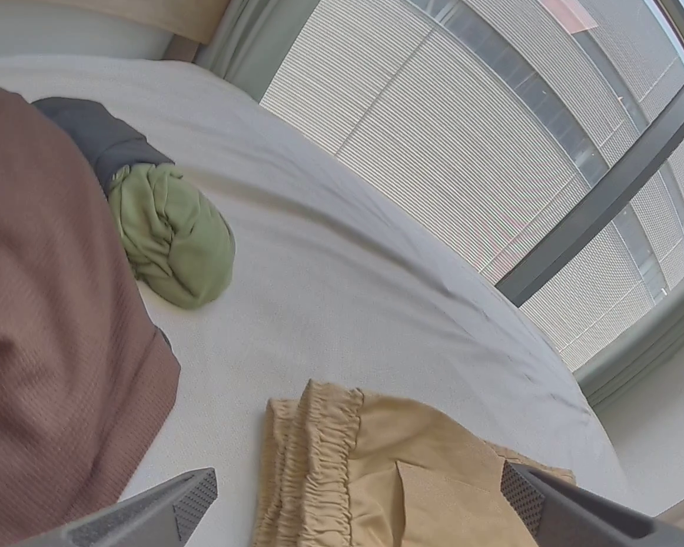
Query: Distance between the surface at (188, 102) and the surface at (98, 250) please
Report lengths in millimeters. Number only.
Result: 540
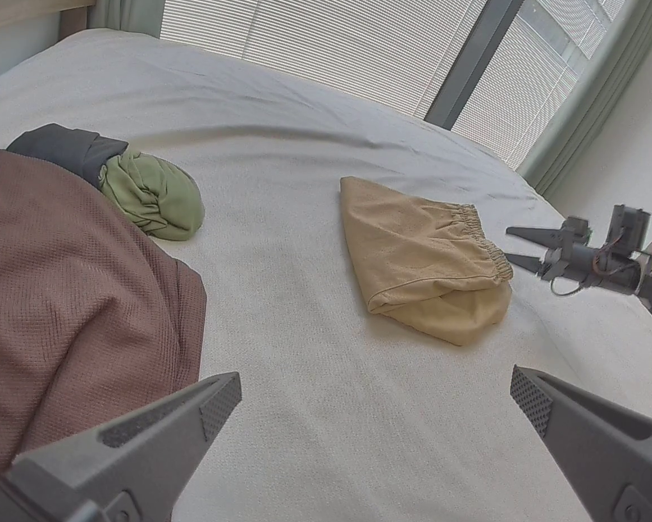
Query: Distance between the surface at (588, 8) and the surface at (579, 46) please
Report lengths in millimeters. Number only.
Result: 245
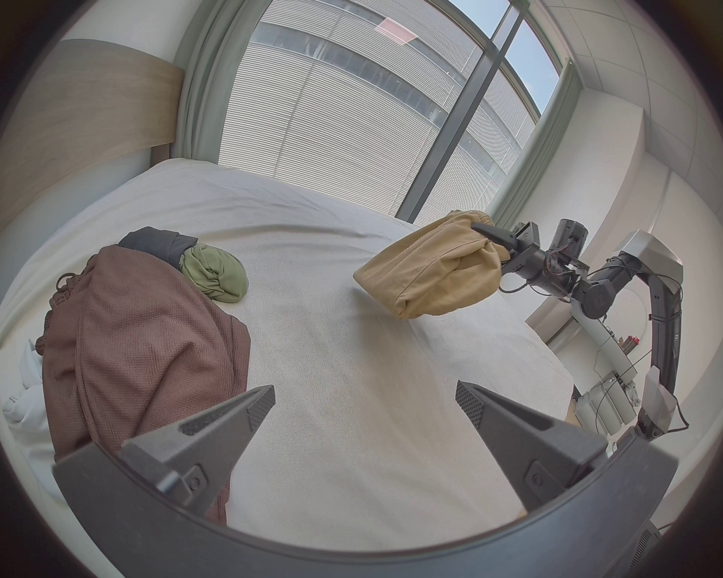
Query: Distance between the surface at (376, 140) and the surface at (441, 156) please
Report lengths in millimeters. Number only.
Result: 480
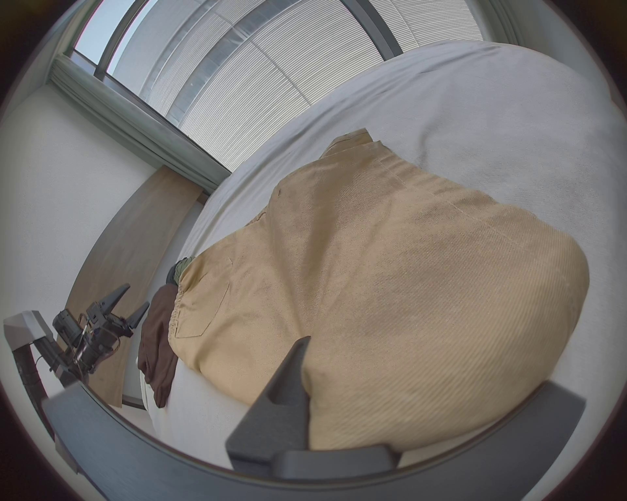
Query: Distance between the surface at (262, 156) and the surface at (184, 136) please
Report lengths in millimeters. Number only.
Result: 832
